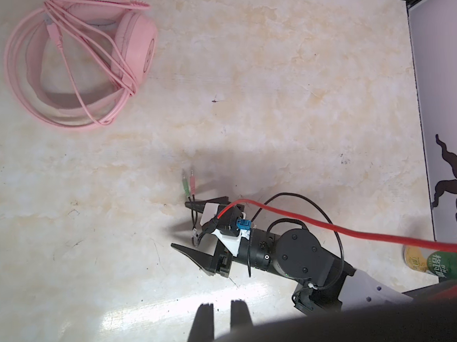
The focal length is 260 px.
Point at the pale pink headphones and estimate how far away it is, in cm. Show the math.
Pixel: (93, 4)
Edges: (17, 98), (149, 18)
Apparent size = √((149 − 17)² + (98 − 18)²) = 154 px
Actual size ≈ 23.6 cm
Distance from the camera = focal length × actual size / apparent size = 260 × 23.6 / 154 = 39.8 cm
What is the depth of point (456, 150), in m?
0.68
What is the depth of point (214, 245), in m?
0.48
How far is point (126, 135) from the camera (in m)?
0.45
